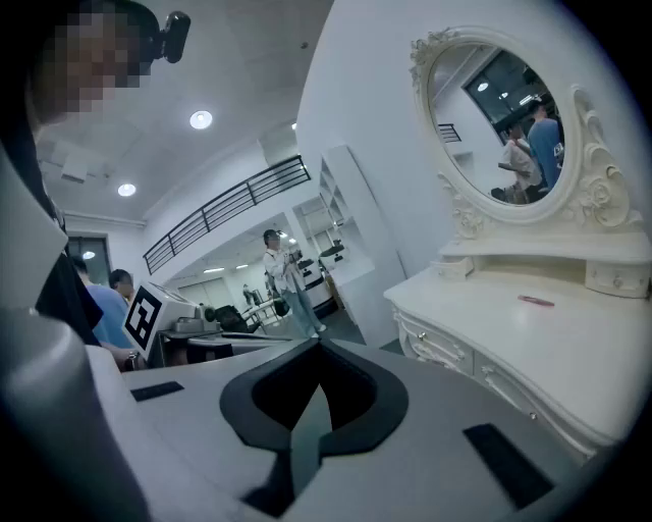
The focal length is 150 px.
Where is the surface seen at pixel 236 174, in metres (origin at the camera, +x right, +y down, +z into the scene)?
(-2.381, -2.354, 3.520)

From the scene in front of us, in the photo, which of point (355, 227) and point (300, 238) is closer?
point (355, 227)

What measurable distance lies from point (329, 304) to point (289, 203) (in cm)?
250.0

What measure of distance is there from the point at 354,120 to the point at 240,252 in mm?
4286

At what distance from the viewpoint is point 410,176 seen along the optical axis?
29.44 inches

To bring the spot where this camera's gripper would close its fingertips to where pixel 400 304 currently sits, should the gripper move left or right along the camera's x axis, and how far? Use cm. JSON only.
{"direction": "right", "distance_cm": 30.4}

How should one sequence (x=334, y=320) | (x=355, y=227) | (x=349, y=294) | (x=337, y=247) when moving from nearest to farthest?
(x=349, y=294) → (x=355, y=227) → (x=334, y=320) → (x=337, y=247)

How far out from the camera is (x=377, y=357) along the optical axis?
7.9 centimetres

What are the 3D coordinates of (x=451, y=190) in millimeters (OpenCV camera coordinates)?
(541, -306, 514)

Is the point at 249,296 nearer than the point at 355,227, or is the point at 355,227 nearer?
the point at 355,227

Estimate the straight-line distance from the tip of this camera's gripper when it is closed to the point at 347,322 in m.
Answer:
2.231

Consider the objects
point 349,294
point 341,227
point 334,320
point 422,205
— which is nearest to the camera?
point 422,205

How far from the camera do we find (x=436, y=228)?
0.731 meters

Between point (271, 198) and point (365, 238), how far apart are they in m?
3.096

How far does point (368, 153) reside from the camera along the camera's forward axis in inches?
39.76

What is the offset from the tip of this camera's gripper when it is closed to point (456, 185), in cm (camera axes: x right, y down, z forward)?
(53.7, -36.2, 36.3)

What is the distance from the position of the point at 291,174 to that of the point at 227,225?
6.854 feet

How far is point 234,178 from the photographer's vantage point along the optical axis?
352.2 centimetres

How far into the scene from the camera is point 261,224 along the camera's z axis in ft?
11.768

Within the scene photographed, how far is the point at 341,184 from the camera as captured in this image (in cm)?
124.8

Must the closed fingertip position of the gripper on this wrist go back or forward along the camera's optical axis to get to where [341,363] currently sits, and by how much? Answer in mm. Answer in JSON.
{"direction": "back", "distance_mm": 26}

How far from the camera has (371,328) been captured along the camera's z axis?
133.7 cm

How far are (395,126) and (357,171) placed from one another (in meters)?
0.630

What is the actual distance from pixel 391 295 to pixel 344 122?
1.393m

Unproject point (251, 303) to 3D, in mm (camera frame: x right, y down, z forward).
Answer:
(-2157, 1214, 4179)

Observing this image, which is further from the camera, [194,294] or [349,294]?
[194,294]

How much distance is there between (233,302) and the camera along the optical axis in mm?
4368
